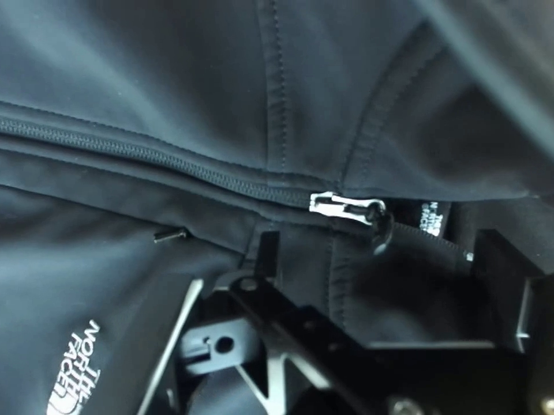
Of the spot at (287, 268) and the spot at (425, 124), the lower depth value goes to the spot at (425, 124).
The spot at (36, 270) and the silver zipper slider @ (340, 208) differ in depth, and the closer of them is the silver zipper slider @ (340, 208).
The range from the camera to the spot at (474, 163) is 148 mm.
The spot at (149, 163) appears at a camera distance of 190 mm.
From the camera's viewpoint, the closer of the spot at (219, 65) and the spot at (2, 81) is the spot at (219, 65).
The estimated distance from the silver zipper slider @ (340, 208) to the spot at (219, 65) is 73 mm.
